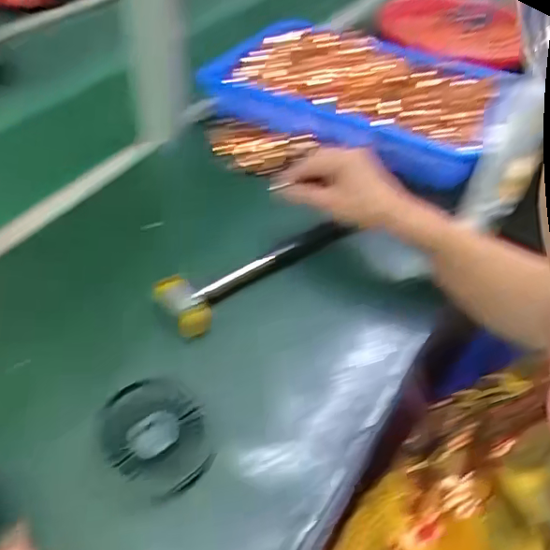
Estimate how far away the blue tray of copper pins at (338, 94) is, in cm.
78.2
